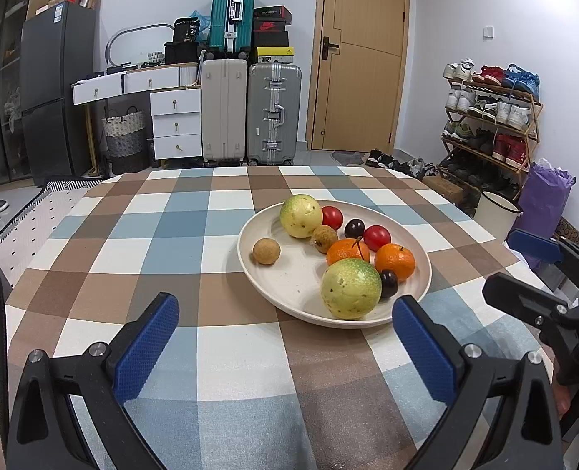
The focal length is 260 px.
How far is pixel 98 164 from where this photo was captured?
6.110 feet

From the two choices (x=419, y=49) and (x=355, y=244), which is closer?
(x=355, y=244)

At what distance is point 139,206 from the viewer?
1.290ft

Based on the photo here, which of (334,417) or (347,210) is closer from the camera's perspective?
(334,417)

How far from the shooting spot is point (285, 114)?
1.827m

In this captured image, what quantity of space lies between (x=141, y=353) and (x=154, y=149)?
217.2cm

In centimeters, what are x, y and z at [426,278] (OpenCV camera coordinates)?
(15.3, 5.1, 25.5)

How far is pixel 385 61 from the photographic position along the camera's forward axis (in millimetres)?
2198

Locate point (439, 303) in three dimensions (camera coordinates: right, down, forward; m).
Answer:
(0.180, 0.085, 0.263)

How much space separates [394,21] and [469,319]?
122.88 inches

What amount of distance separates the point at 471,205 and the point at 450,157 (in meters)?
0.497

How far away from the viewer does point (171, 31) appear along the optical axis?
156.5 cm

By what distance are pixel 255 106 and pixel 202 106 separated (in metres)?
0.409

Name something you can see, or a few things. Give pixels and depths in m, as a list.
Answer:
- door (358,58): 2.152 m
- table (176,251): 0.309 m
- shoe rack (492,122): 1.173 m
- white bucket (497,208): 1.074 m
- cream plate (292,280): 0.282 m

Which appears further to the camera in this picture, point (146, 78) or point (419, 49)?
point (419, 49)

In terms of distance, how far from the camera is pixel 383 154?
2.341 m

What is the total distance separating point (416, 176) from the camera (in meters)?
1.961

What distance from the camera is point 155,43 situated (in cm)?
158.7
